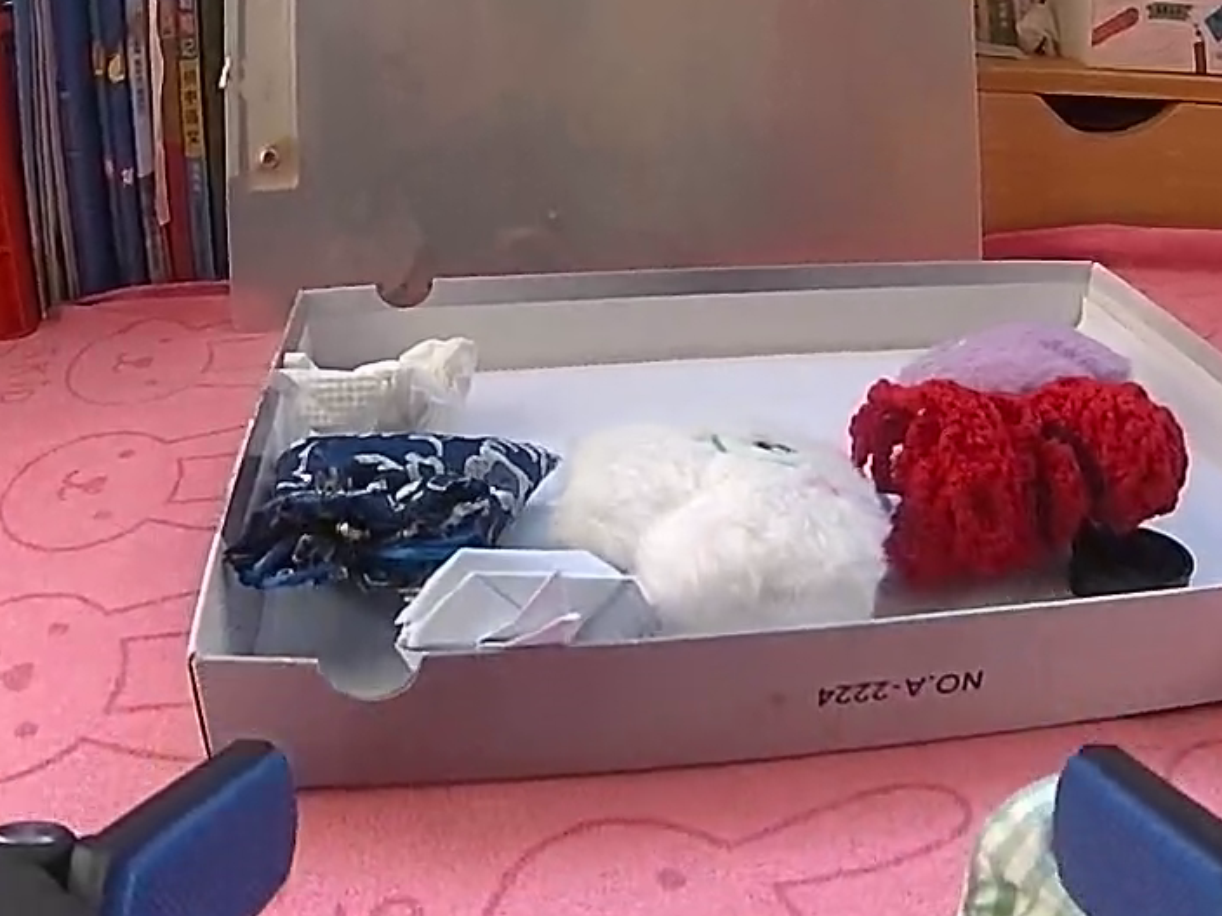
- If the dark blue patterned pouch at <378, 497> and the fluffy white toy at <722, 520> were both pushed rightward across the camera's view, which of the dark blue patterned pouch at <378, 497> or the fluffy white toy at <722, 520> would be in the lead? Format: JSON
- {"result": "the fluffy white toy"}
- If the fluffy white toy at <722, 520> is towed to the left on screen, is it being pulled toward the dark blue patterned pouch at <378, 497>? Format: JSON
- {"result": "yes"}
